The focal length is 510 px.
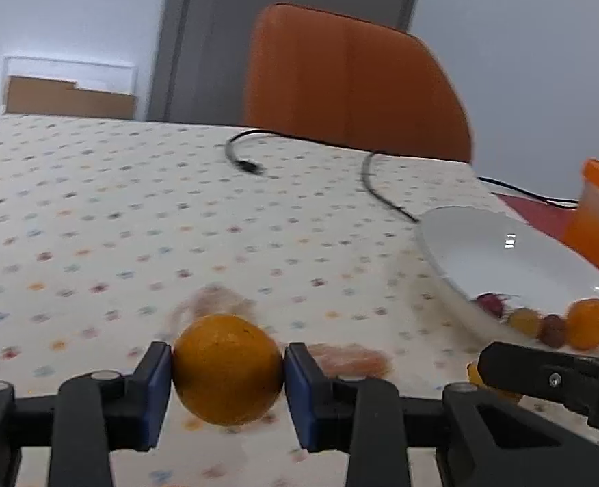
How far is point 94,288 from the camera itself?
0.285 m

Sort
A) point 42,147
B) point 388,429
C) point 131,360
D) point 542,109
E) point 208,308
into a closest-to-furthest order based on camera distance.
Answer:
point 388,429, point 131,360, point 208,308, point 42,147, point 542,109

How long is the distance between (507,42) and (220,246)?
1.308m

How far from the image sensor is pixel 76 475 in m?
0.063

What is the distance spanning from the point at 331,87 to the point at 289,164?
0.914 feet

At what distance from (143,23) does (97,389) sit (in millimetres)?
1725

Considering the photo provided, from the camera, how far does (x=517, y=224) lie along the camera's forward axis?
1.505 feet

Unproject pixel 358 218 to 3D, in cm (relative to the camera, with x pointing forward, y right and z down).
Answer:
(46.6, 5.4, -2.3)

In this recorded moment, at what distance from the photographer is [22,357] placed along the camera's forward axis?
221mm

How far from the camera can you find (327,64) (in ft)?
2.444

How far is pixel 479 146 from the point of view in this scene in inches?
57.09

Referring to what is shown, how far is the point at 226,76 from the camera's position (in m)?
1.732

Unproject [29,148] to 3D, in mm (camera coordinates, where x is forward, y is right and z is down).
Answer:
(424, -251, -89)

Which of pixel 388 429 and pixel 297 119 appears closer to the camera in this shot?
pixel 388 429

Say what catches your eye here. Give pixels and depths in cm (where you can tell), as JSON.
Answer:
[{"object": "black cable", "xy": [367, 185]}, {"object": "orange chair", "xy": [356, 84], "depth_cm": 80.7}]

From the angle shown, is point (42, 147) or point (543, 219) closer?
point (42, 147)

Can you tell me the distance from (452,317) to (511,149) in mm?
1119

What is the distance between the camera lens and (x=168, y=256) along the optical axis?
33.4cm
